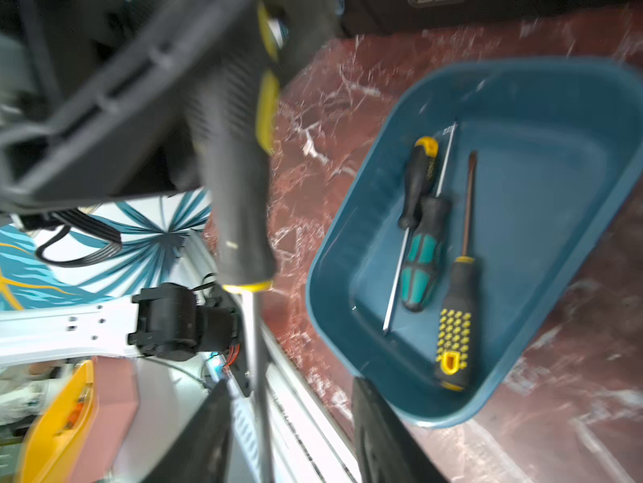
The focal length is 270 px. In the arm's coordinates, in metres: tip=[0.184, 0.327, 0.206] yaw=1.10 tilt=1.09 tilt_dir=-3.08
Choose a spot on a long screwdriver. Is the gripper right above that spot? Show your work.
Long screwdriver: at (455, 359)
Going straight down, the gripper lands at: (444, 379)
Error right in the picture ≈ 0.010 m
Error up in the picture ≈ 0.013 m
Picture right, in the arm's axes = (cos(yaw), sin(yaw)) = (cos(1.10), sin(1.10)) = (0.454, 0.891)
Picture up, in the arm's axes = (-sin(yaw), cos(yaw)) = (-0.891, 0.454)
Move = error right × picture right + error up × picture up = 0.010 × (0.454, 0.891) + 0.013 × (-0.891, 0.454) = (-0.007, 0.015) m
Target = tip + move = (0.184, 0.327) + (-0.007, 0.015) = (0.177, 0.342) m
Distance to move = √((-0.007)² + 0.015²) = 0.017 m
Lined up (within 0.02 m)? 0.017 < 0.02, so yes
